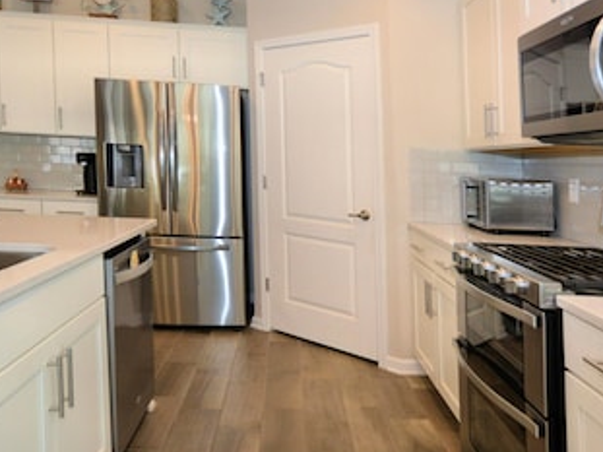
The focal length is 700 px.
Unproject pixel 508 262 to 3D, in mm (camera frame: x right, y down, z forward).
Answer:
(634, 116, 2137)

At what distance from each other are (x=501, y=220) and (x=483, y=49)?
37.0 inches

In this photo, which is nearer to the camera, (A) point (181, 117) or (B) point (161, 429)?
(B) point (161, 429)

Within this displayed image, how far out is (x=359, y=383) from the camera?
3770 mm

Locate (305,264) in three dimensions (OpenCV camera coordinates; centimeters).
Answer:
(3, 26, 463)

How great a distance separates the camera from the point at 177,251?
16.6 feet

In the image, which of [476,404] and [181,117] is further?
[181,117]

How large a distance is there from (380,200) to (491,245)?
1498 millimetres

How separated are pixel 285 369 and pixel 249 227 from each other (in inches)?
56.2

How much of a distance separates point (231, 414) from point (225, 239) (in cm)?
195

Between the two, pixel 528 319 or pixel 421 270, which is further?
pixel 421 270

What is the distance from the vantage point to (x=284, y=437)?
2.96 m

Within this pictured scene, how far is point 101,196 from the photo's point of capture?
5064 mm

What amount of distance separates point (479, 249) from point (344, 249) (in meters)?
1.86

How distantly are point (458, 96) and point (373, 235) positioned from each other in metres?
0.94

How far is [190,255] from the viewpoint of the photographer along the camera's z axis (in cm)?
505

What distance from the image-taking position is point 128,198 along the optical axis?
5064 mm

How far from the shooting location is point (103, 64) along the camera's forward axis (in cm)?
541

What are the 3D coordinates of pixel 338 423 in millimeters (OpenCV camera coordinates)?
(169, 910, 3132)

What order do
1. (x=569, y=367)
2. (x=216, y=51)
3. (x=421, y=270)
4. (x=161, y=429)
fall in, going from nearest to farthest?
(x=569, y=367) < (x=161, y=429) < (x=421, y=270) < (x=216, y=51)

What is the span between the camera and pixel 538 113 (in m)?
2.49

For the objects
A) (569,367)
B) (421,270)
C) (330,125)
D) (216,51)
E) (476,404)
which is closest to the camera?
(569,367)

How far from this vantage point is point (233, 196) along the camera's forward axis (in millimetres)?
5031
